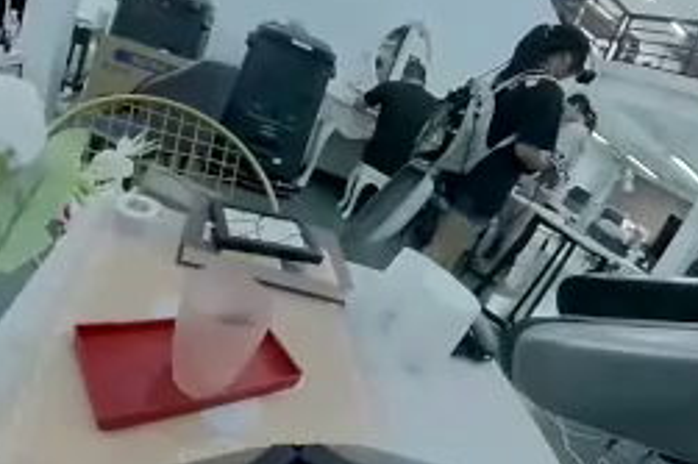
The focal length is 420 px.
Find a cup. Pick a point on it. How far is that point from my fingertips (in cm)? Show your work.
Where the fingertips would meet: at (319, 436), depth ≈ 11.0 cm
Cup: at (223, 343), depth ≈ 31.3 cm
Forward = object depth - fingertip depth = 31.3 - 11.0 = 20.3 cm
Right of the fingertips ≈ -5.9 cm
Down from the fingertips ≈ 2.2 cm
Total distance = √(forward² + right² + down²) = √(20.3² + (-5.9)² + 2.2²) = 21.3 cm
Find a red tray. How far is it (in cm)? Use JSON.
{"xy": [126, 359], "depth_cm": 34.9}
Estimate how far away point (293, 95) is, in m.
2.59
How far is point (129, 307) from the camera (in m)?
0.41
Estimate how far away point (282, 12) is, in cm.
276.0
